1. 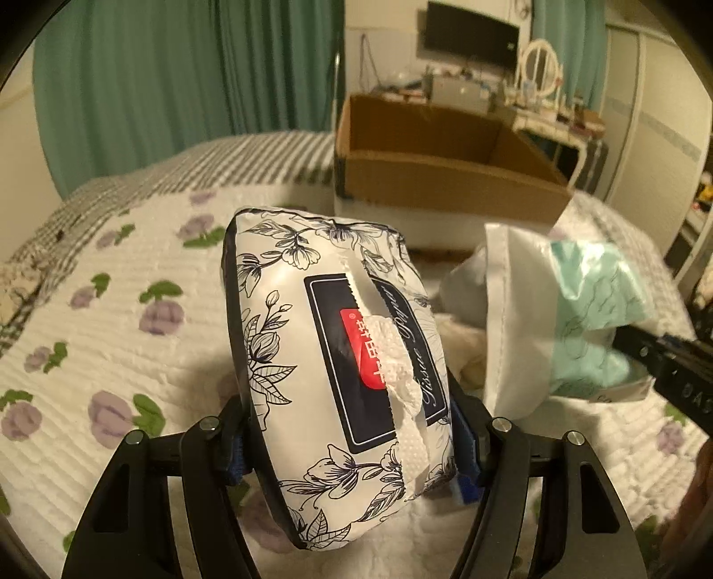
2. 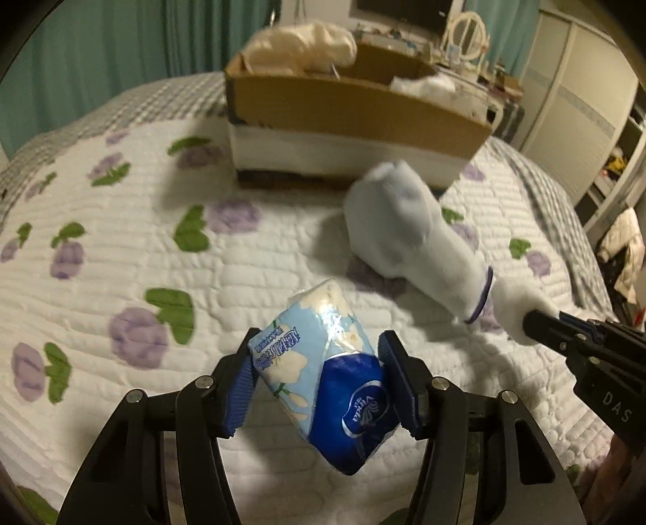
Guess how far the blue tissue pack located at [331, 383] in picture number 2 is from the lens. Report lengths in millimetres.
81 mm
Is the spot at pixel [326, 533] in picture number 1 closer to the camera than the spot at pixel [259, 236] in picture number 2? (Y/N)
Y
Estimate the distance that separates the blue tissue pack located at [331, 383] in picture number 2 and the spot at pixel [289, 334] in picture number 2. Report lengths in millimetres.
23 mm
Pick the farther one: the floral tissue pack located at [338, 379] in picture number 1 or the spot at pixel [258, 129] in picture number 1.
The spot at pixel [258, 129] in picture number 1
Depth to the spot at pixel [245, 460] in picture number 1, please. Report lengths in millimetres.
70 mm
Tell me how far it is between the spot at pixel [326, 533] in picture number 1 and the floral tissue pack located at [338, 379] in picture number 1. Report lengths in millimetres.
48 mm
